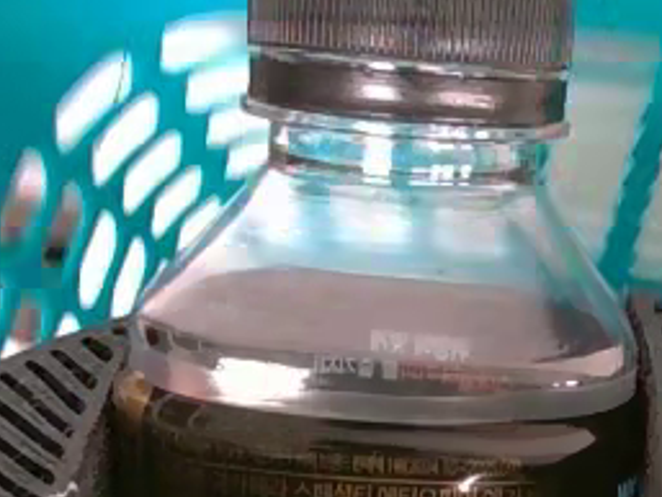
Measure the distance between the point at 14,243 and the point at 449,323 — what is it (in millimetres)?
165

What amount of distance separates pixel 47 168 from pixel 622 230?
0.172 metres

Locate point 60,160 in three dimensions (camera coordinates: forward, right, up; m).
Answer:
(0.255, -0.065, 0.021)

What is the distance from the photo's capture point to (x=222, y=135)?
0.295 m

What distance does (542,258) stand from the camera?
0.109 metres

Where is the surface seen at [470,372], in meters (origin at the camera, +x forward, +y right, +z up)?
(0.097, 0.014, -0.012)

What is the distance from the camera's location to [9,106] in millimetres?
235

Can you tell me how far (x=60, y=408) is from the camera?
0.364 feet

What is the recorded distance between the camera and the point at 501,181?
0.361 ft

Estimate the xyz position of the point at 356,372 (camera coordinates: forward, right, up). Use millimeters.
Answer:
(97, 3, -12)

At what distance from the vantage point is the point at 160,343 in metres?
0.107

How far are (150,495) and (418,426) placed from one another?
0.097 ft

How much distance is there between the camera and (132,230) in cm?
29.1

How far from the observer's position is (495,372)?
97 mm

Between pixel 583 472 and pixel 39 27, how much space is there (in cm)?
17.8

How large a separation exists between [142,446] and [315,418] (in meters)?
0.020

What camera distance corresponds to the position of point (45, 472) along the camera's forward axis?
0.101 m
